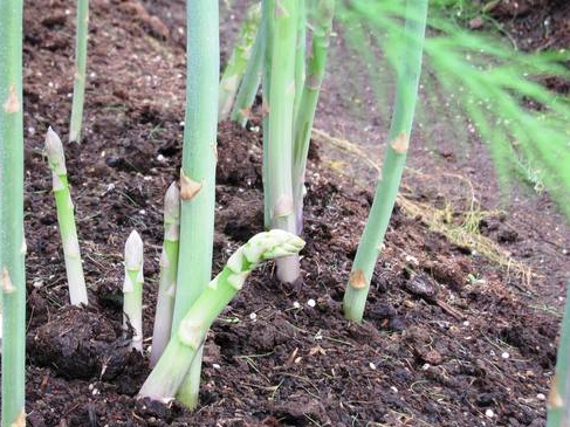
What's the young asparagus sprout at (167, 271)'s width?
Answer:
1.0 cm
Measure longest side of the thin green stem at (67, 221).
A) 11.2 cm
B) 22.7 cm
Answer:
A
Q: distance between the young asparagus sprout at (167, 271) and the thin green stem at (67, 221)?
A) 87.0 cm
B) 18.7 cm
C) 8.7 cm
D) 40.4 cm
Answer:
C
Jaw opening for the thin green stem at (67, 221)?
Answer:
0.9 cm
the depth at the young asparagus sprout at (167, 271)?
A) 79.6 cm
B) 164.4 cm
Answer:
A
The young asparagus sprout at (167, 271): how long?
A) 10.6 cm
B) 17.0 cm
Answer:
A
